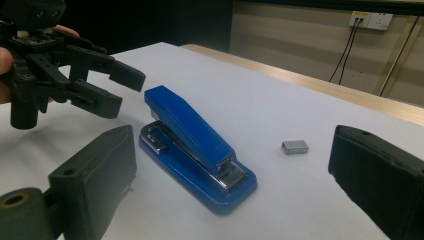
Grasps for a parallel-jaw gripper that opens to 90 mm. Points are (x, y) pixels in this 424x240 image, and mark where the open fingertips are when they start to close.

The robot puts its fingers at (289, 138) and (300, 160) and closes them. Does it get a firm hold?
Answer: Yes

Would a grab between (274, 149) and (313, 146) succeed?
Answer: Yes

